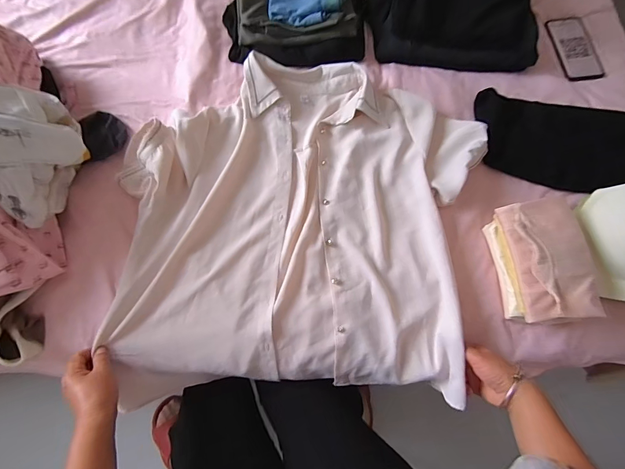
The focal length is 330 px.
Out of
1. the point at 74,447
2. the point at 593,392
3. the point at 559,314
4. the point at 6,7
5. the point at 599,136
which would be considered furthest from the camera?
the point at 593,392

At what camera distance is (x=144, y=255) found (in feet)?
1.737

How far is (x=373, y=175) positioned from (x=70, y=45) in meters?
0.656

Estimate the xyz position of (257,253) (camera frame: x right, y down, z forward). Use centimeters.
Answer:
(-9.4, 3.3, 56.3)

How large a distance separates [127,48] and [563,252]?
87.2 centimetres

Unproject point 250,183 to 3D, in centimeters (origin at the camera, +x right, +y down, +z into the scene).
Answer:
(-11.1, -9.0, 59.2)

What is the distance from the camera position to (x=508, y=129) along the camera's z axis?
0.634 meters

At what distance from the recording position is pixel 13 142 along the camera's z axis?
0.449 meters

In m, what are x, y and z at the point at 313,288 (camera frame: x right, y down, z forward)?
(0.001, 0.090, 0.554)

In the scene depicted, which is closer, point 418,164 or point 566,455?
point 566,455

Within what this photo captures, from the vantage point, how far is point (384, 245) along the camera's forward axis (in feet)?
1.916

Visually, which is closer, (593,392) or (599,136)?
(599,136)

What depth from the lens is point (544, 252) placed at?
0.521 metres

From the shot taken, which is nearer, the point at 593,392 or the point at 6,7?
the point at 6,7

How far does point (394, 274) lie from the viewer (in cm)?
56.8

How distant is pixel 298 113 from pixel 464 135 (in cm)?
30.6

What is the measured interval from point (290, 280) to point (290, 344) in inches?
3.98

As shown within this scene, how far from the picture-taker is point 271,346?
52.9cm

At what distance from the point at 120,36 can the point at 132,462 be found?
1118 mm

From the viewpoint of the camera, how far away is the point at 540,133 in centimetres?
61.8

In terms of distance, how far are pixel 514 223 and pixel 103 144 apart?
0.729m

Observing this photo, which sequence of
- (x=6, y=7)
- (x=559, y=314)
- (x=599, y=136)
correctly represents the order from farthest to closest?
1. (x=6, y=7)
2. (x=599, y=136)
3. (x=559, y=314)

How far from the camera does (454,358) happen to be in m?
0.512
